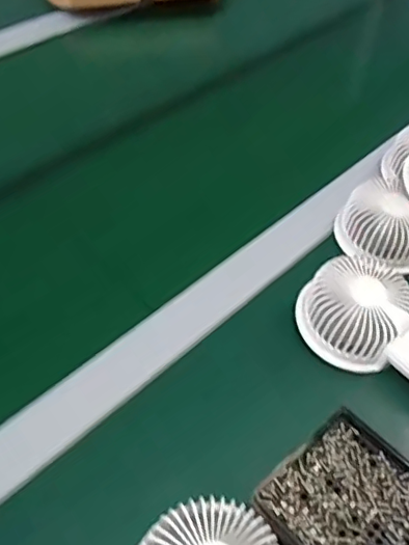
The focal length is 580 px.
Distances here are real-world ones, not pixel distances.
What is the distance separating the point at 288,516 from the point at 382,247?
23.7cm

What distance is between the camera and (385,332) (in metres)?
0.410

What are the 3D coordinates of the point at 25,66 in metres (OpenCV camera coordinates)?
(-0.220, -0.255, 0.732)

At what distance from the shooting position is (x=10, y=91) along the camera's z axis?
731mm

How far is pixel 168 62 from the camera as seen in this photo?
0.807m

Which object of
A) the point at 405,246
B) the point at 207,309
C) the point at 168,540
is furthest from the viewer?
the point at 207,309

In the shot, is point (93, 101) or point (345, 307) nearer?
point (345, 307)

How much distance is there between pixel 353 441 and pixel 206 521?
113mm

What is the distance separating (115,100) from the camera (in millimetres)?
804

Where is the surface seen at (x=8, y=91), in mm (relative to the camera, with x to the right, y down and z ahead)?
(-239, -222, 729)

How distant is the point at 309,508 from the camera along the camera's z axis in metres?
0.351

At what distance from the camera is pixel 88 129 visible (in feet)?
2.632

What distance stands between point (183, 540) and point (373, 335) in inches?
7.58

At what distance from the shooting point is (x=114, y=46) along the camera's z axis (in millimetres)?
771

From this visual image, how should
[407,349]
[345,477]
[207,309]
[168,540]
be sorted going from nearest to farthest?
1. [168,540]
2. [345,477]
3. [407,349]
4. [207,309]

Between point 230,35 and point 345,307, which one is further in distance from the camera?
point 230,35

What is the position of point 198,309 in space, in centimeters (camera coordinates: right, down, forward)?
(-0.5, 3.7, 57.9)

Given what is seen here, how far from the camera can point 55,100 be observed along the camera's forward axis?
0.766 m

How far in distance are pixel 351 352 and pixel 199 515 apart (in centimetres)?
16.3

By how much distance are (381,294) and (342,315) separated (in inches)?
1.32

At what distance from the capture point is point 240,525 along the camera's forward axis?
324 millimetres

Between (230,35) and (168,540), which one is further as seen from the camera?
(230,35)

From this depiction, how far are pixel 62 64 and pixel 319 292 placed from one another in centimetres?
50.6
